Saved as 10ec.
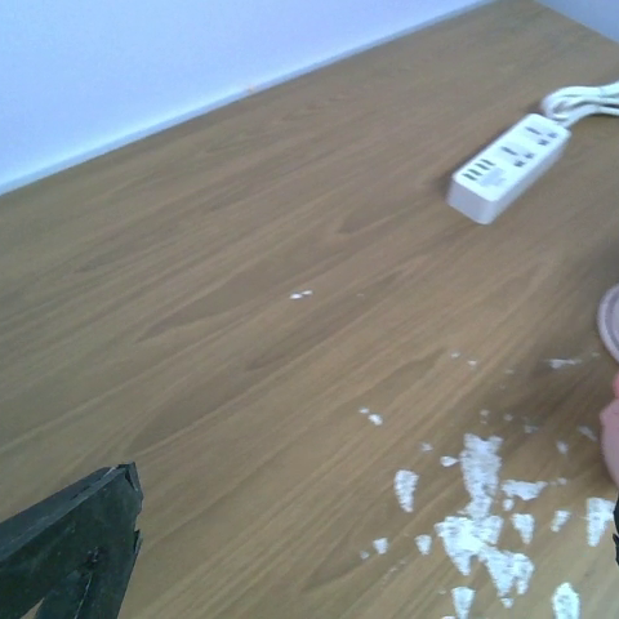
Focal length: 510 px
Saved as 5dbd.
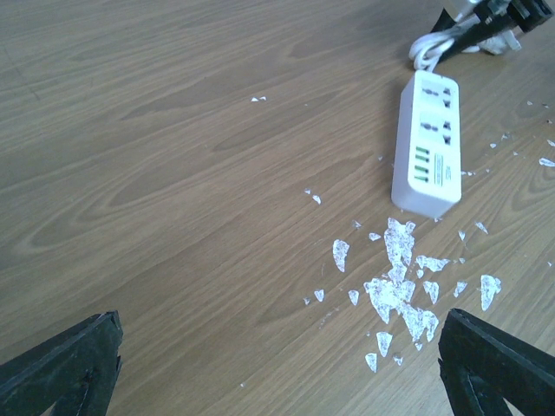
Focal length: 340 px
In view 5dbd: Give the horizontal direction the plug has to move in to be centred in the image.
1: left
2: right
1

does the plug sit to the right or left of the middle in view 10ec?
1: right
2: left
1

